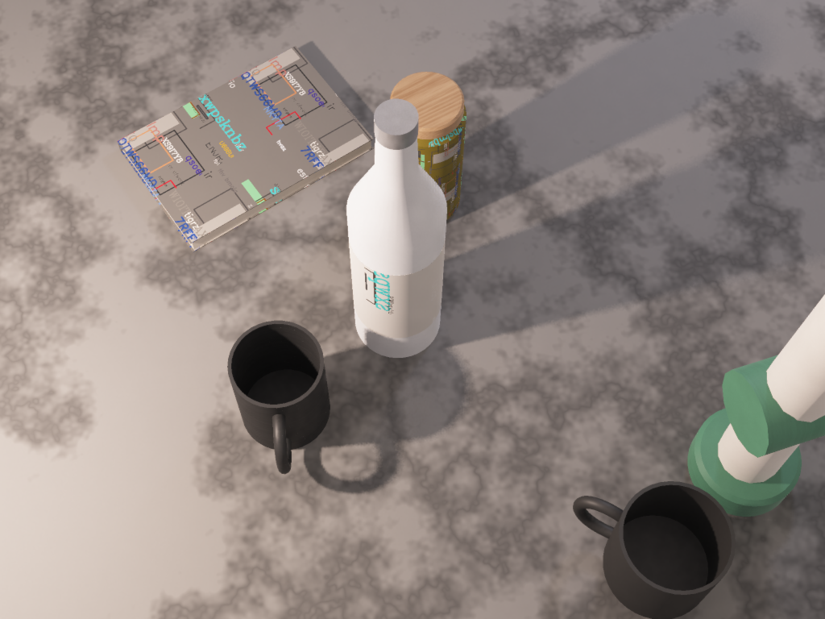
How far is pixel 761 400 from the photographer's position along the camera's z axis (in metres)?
0.835

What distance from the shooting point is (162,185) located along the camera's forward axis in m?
1.108

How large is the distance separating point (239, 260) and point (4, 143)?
0.269 meters

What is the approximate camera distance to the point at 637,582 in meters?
0.888

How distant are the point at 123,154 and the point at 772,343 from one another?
62.9 cm

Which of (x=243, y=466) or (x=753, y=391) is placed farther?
(x=243, y=466)

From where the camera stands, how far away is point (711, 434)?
978mm

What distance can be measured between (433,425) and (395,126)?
31.7 cm

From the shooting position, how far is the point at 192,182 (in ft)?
3.641

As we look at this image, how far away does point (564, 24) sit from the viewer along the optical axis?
122.1 cm

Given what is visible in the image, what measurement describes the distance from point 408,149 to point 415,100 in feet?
0.614

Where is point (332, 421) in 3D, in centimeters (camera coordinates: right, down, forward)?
(-6.9, 9.6, 101.9)

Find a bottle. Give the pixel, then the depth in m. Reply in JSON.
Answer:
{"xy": [396, 240], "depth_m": 0.875}

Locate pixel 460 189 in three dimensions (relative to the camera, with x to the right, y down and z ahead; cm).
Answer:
(4.4, -11.0, 109.6)

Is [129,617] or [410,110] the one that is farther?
[129,617]

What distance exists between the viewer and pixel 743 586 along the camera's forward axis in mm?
956

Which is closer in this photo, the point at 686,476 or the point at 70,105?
the point at 686,476

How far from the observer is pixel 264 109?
3.769 ft

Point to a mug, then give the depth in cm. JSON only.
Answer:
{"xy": [663, 547], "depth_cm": 96.6}
